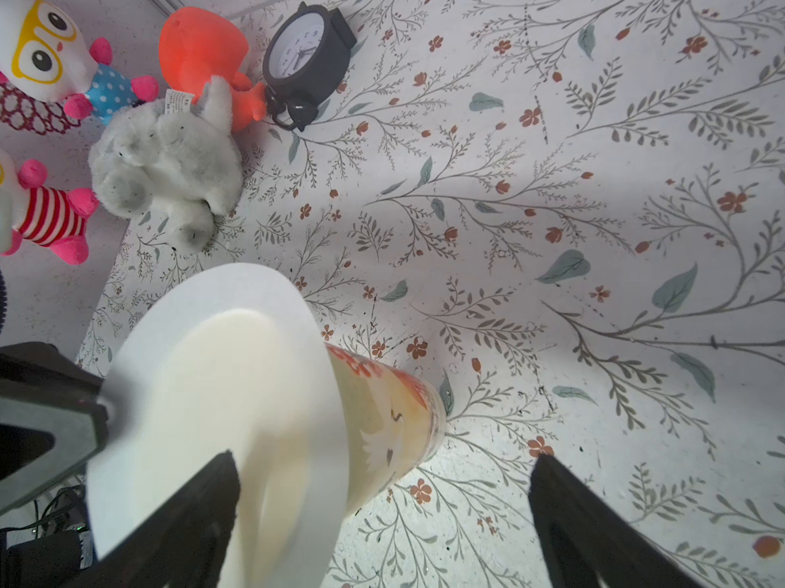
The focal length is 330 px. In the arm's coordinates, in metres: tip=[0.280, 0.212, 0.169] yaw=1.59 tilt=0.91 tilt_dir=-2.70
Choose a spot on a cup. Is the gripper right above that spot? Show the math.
Cup: at (393, 407)
Where the gripper would land: (495, 441)
Offset right in the image ~ -0.026 m
Offset up in the image ~ 0.018 m
Image right, in the arm's axes = (cos(yaw), sin(yaw)) = (cos(1.59), sin(1.59)) = (-0.019, 1.000)
Image up, in the arm's axes = (-sin(yaw), cos(yaw)) = (-1.000, -0.019)
Move = offset right * image right + offset up * image up = -0.026 * (-0.019, 1.000) + 0.018 * (-1.000, -0.019) = (-0.018, -0.026) m
Target = tip + move = (0.280, 0.212) + (-0.018, -0.026) = (0.262, 0.186) m
Distance to move = sqrt((-0.018)**2 + (-0.026)**2) = 0.032 m
Lined up (within 0.02 m)? 0.032 >= 0.02, so no
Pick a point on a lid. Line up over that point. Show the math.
Lid: at (220, 376)
Where the gripper would land: (495, 441)
Offset right in the image ~ -0.066 m
Offset up in the image ~ 0.027 m
Image right, in the arm's axes = (cos(yaw), sin(yaw)) = (cos(1.59), sin(1.59)) = (-0.019, 1.000)
Image up, in the arm's axes = (-sin(yaw), cos(yaw)) = (-1.000, -0.019)
Move = offset right * image right + offset up * image up = -0.066 * (-0.019, 1.000) + 0.027 * (-1.000, -0.019) = (-0.026, -0.067) m
Target = tip + move = (0.280, 0.212) + (-0.026, -0.067) = (0.254, 0.145) m
Distance to move = sqrt((-0.026)**2 + (-0.067)**2) = 0.072 m
Lined up already (within 0.02 m)? 0.072 >= 0.02, so no
